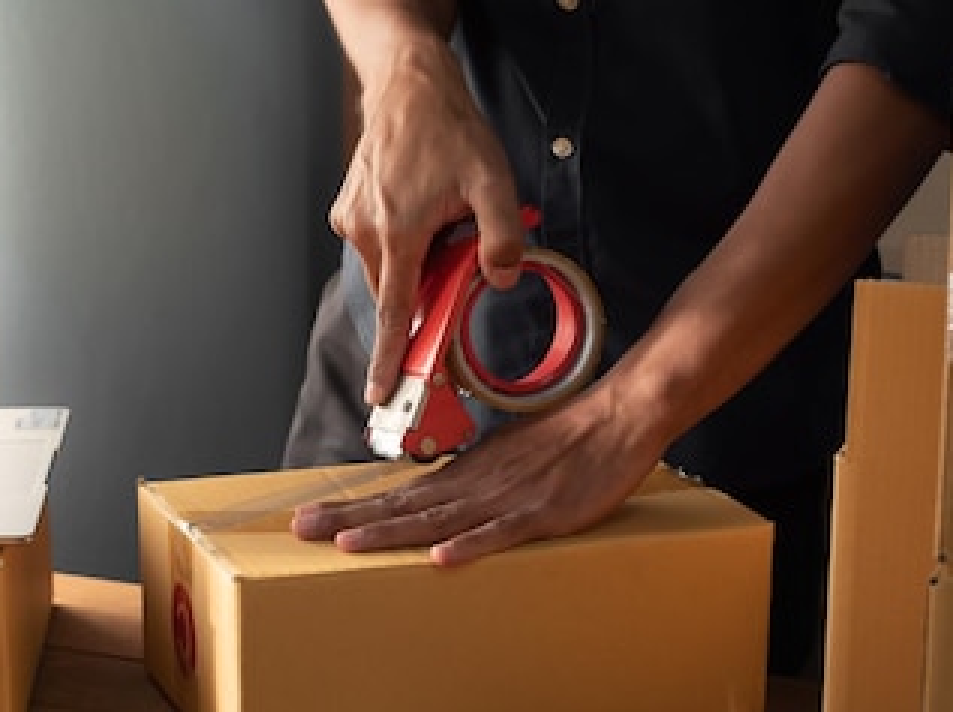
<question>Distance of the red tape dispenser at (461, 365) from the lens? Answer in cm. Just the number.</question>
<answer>177.9</answer>
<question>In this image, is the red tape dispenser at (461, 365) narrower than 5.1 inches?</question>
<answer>yes</answer>
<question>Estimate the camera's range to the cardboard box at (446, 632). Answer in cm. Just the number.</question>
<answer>171.6</answer>
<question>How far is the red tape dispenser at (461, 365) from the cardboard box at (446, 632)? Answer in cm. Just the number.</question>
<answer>14.8</answer>
